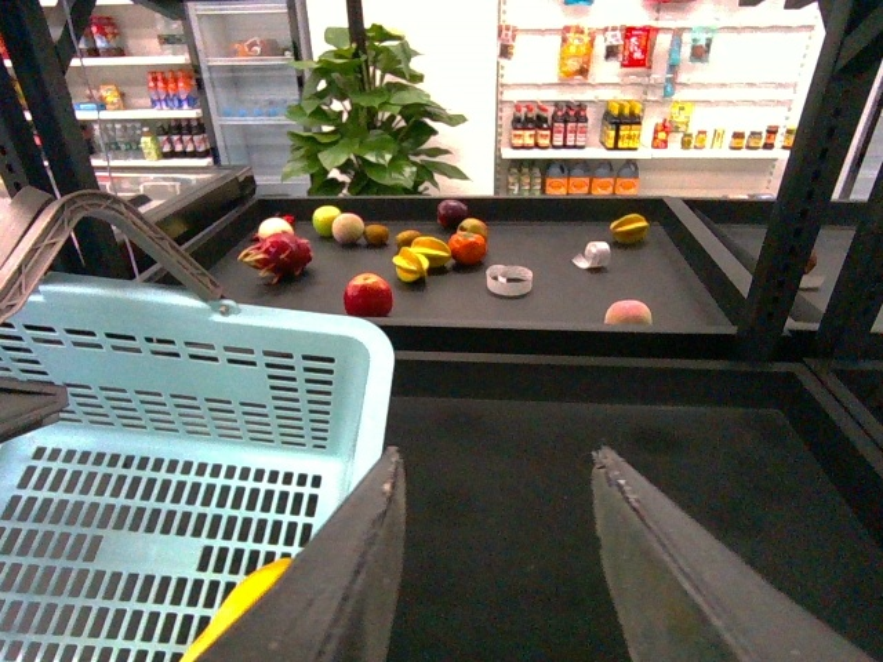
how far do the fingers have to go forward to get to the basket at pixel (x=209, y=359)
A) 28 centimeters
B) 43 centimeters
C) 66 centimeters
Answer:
A
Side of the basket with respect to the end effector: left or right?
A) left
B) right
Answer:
A
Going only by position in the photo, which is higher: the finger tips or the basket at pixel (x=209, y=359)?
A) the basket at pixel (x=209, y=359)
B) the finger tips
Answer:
A
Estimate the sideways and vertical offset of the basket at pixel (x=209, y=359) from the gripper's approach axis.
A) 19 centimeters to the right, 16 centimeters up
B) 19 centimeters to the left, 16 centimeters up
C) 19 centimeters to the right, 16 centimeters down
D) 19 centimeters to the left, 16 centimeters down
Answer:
D
